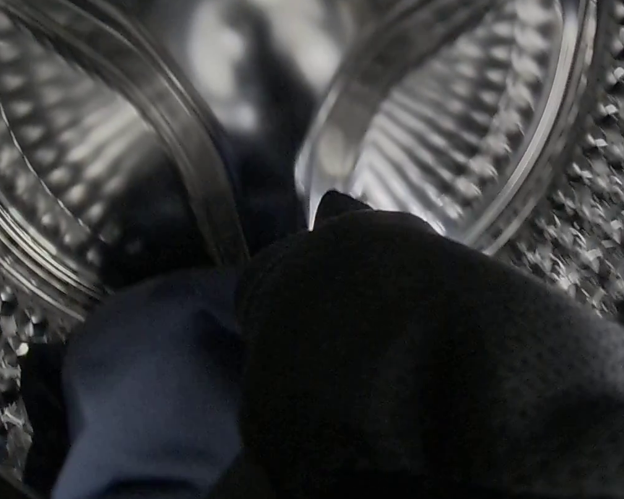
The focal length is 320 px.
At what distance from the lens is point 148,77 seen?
136 millimetres

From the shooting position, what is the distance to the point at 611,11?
0.127 meters

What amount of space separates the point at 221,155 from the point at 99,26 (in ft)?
0.297

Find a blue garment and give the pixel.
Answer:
(148, 404)

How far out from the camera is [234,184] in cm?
17.5

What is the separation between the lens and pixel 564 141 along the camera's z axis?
208mm

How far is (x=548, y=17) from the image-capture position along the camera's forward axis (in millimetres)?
151

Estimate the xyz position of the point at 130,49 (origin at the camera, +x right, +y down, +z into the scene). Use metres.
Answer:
(-0.092, -0.088, 0.126)

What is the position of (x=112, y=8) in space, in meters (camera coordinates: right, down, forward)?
(-0.101, -0.104, 0.113)

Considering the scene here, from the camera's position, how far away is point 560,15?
0.148m

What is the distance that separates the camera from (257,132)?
15.9cm

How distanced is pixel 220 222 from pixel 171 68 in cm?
8.9

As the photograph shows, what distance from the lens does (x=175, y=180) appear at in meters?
0.180

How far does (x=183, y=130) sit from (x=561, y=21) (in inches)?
10.75
